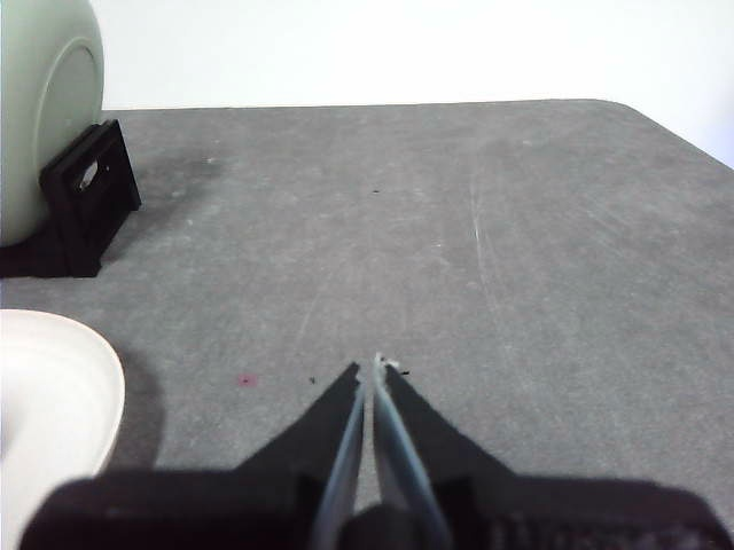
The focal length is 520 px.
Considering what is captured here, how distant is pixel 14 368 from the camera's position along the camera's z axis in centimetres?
28.7

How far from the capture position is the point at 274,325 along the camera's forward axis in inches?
12.87

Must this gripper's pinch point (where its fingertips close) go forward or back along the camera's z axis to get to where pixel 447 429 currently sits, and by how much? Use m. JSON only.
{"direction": "back", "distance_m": 0.039}

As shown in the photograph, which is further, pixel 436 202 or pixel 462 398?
pixel 436 202

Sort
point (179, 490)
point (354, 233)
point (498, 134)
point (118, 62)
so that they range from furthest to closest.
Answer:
point (118, 62) > point (498, 134) > point (354, 233) > point (179, 490)

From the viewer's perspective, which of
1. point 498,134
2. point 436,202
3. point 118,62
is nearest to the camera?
point 436,202

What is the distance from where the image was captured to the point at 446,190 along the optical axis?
49.2cm

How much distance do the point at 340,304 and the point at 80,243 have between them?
0.18 m

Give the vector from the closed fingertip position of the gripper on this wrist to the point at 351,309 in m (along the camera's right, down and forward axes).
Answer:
(-0.016, -0.002, 0.207)

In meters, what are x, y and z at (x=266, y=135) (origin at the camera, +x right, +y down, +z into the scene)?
(-0.131, -0.165, 0.620)

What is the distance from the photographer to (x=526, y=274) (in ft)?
1.23

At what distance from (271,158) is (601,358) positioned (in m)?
0.40

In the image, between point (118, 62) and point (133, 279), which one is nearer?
point (133, 279)

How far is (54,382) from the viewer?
0.28m

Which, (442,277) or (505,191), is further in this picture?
(505,191)

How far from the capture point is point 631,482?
59 mm

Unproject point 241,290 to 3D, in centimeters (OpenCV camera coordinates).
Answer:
(-9.4, 1.2, 35.9)

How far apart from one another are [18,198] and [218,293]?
0.441 feet

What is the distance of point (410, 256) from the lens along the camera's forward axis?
395 mm

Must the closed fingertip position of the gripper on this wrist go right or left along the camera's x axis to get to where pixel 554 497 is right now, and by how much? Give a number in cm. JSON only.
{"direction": "right", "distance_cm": 1.9}

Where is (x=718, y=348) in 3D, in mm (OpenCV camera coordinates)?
(203, 45, 308)

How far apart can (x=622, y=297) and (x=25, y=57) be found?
0.40 metres

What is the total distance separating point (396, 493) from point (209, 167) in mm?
498

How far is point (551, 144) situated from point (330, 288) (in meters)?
0.36

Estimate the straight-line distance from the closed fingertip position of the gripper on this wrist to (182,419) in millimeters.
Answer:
172

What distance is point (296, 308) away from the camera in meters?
0.34

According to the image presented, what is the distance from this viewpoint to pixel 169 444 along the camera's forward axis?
25.4cm
